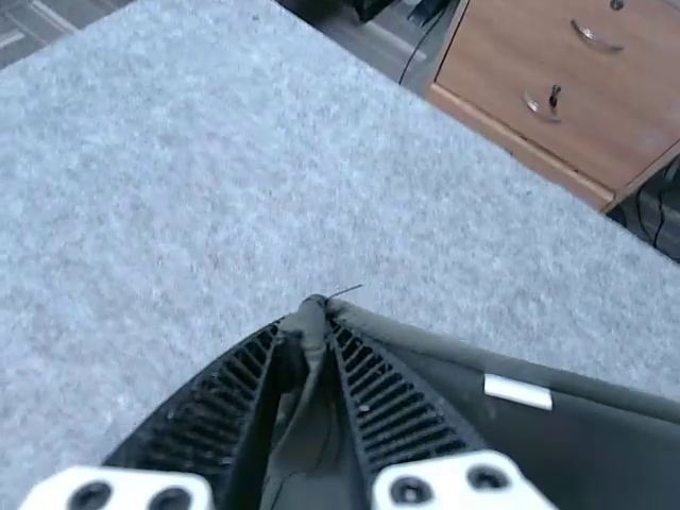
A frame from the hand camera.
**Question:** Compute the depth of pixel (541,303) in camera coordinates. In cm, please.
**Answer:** 31.7 cm

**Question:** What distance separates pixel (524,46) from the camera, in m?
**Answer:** 0.915 m

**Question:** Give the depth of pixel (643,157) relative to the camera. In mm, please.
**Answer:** 931 mm

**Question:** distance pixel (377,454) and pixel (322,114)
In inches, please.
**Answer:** 13.1 in

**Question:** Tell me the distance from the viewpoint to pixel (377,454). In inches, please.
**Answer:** 3.3 in

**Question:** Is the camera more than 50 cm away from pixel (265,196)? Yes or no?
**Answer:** no

